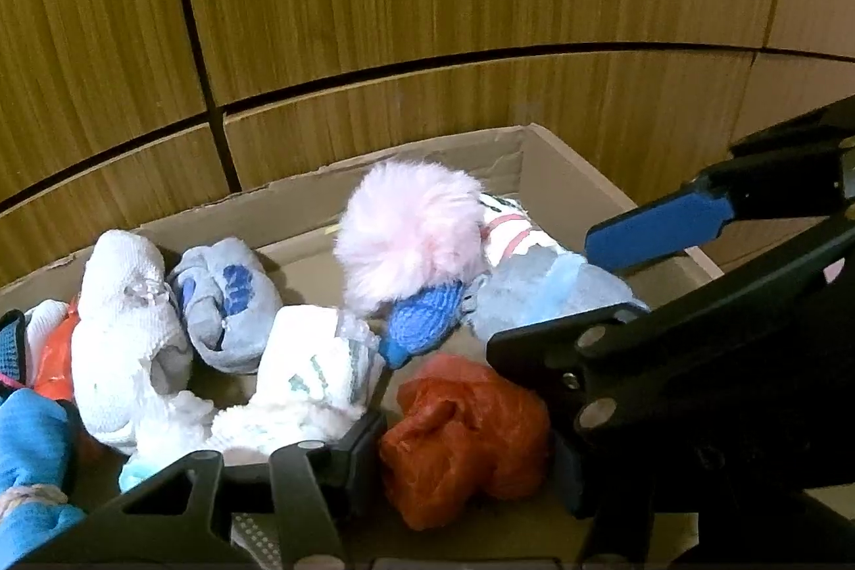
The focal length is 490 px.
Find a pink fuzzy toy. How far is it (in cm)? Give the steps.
Location: (410, 230)
Endpoints: (335, 246), (482, 216)
Apparent size = √((482 − 335)² + (246 − 216)²) = 150 px
Actual size ≈ 5.3 cm
Distance = focal length × actual size ÷ apparent size = 490 × 5.3 ÷ 150 = 17.3 cm
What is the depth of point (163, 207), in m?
0.18
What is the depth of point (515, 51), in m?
0.20
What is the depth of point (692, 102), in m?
0.26
